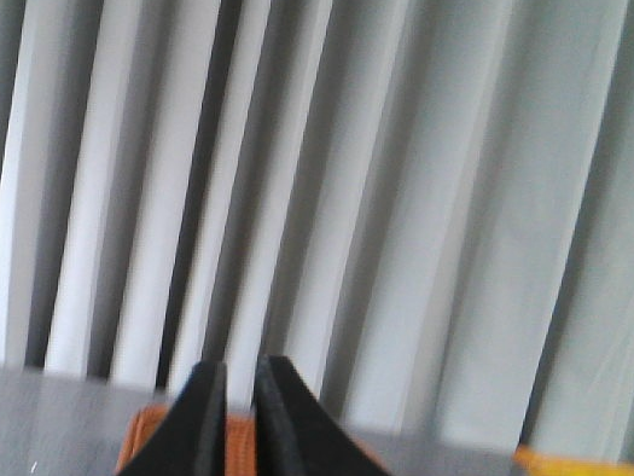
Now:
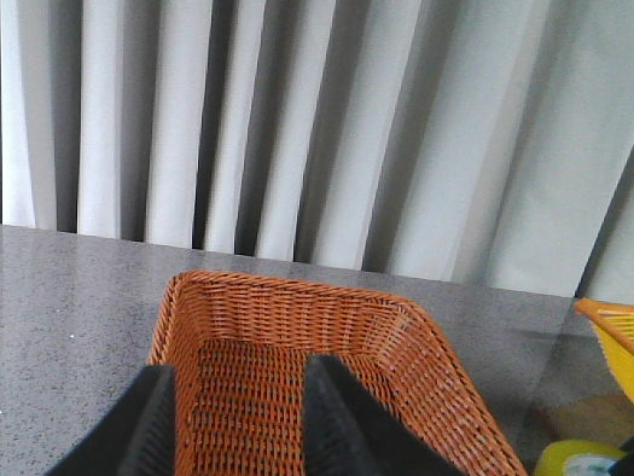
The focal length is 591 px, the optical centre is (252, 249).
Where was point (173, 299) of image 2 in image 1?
[135, 433]
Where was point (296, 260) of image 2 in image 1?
[254, 407]
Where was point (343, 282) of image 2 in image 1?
hidden
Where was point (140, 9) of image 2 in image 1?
[128, 174]
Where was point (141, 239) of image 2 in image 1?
[105, 380]
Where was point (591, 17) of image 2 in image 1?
[507, 204]
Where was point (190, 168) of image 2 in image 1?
[159, 313]
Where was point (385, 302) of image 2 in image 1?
hidden
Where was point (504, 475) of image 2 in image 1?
out of view
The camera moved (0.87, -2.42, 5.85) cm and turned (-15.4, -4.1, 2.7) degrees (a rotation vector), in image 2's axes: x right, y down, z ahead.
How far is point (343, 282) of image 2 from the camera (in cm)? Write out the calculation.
In image 1: hidden, so can't triangulate
Depth by eye ≈ 75.2 cm
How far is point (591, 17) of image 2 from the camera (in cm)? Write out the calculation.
In image 1: (507, 204)
Lens distortion: small
With the camera's turn undone = (507, 204) rotated by (15.4, 4.1, -2.7) degrees = (571, 17)
Parallax in x = 571 − 591 = -20 px
Pixels from centre = 571 − 252 = 319 px
Depth = (focal length × move right − pixels from centre × move ahead) ÷ parallax = (591 × 0.87 − 319 × 5.85) ÷ (-20) = (514.17 − 1866.15) ÷ (-20) = -1351.98 ÷ (-20) = 67.6 cm
